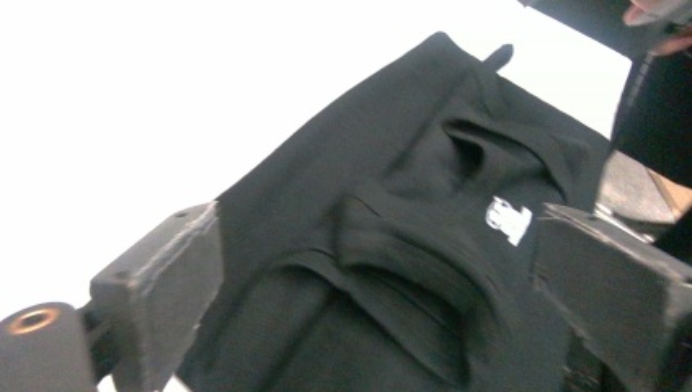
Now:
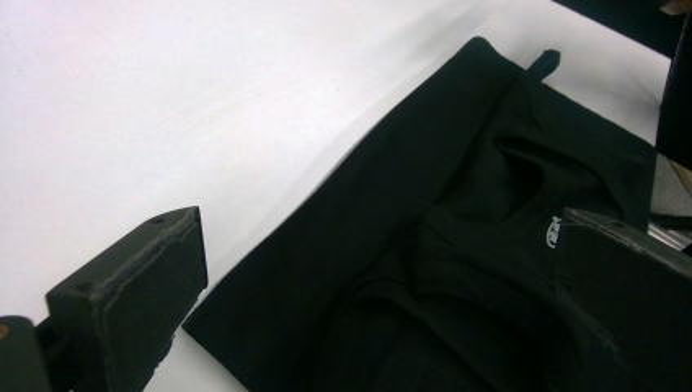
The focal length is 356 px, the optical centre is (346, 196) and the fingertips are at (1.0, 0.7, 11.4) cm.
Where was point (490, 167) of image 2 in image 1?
[434, 148]
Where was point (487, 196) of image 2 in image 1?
[428, 176]
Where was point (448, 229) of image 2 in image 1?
[379, 202]
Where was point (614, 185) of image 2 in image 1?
[557, 167]
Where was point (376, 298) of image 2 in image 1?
[299, 267]
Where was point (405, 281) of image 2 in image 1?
[332, 253]
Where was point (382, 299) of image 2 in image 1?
[306, 269]
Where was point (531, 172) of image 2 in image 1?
[474, 153]
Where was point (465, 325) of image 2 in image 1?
[390, 296]
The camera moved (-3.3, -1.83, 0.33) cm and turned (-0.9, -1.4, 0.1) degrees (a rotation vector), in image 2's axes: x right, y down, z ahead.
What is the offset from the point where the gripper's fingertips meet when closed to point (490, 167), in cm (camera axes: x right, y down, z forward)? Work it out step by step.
Match in image 1: (434, 148)
Lens distortion: small
With the camera's turn undone = (434, 148) rotated by (0.9, 1.4, -0.1) degrees = (443, 142)
Disparity in x = 443 - 490 = -47 px
Pixels from centre = 443 - 346 = 97 px
Depth = (focal length * move right - pixels from centre * move ahead) / disparity = (356 * (-3.3) - 97 * 0.33) / (-47) = (-1174.8 - 32.01) / (-47) = -1206.81 / (-47) = 25.7 cm
Right of the camera = (x - centre x) * depth / focal length = (490 - 346) * 25.7 / 356 = 10.4 cm
Down from the camera = (y - centre y) * depth / focal length = (167 - 196) * 25.7 / 356 = -2.1 cm
From the fingertips = (right, down, depth) - fingertips = (10.4, -2.1, 25.7) - (1.0, 0.7, 11.4) = (9.4, -2.8, 14.3) cm
Between the fingers? no
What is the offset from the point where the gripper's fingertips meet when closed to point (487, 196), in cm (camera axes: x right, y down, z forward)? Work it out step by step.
Match in image 1: (428, 176)
Lens distortion: small
With the camera's turn undone = (428, 176) rotated by (0.9, 1.4, -0.1) degrees = (437, 170)
Disparity in x = 437 - 487 = -50 px
Pixels from centre = 437 - 346 = 91 px
Depth = (focal length * move right - pixels from centre * move ahead) / disparity = (356 * (-3.3) - 91 * 0.33) / (-50) = (-1174.8 - 30.03) / (-50) = -1204.83 / (-50) = 24.1 cm
Right of the camera = (x - centre x) * depth / focal length = (487 - 346) * 24.1 / 356 = 9.5 cm
Down from the camera = (y - centre y) * depth / focal length = (196 - 196) * 24.1 / 356 = 0.0 cm
From the fingertips = (right, down, depth) - fingertips = (9.5, 0.0, 24.1) - (1.0, 0.7, 11.4) = (8.5, -0.7, 12.7) cm
Between the fingers? no
